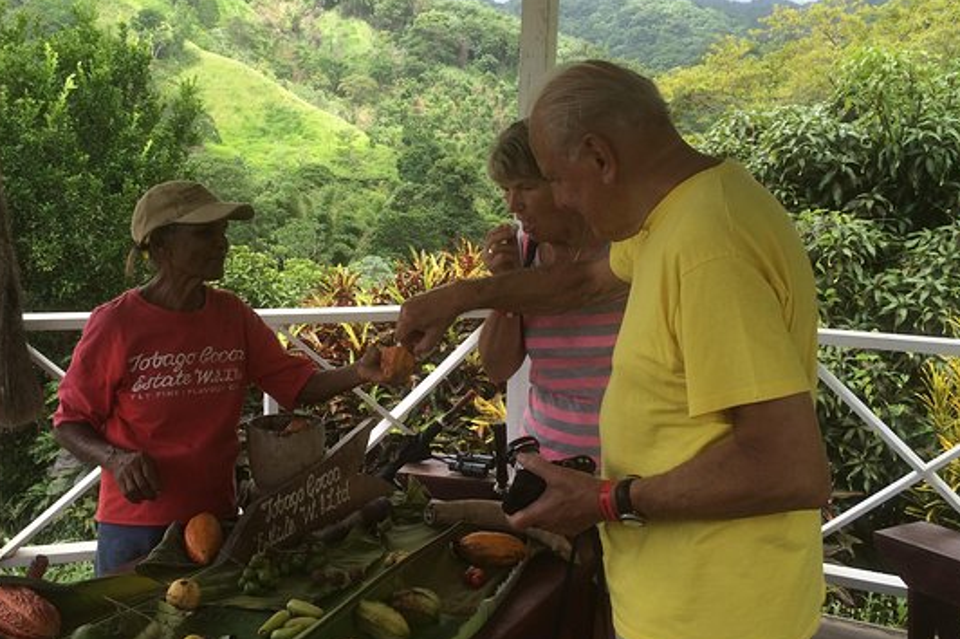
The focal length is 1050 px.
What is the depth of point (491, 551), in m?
1.959
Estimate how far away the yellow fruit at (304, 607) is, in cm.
162.3
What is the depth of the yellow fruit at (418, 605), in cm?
169.7
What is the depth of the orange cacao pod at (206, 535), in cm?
189.3
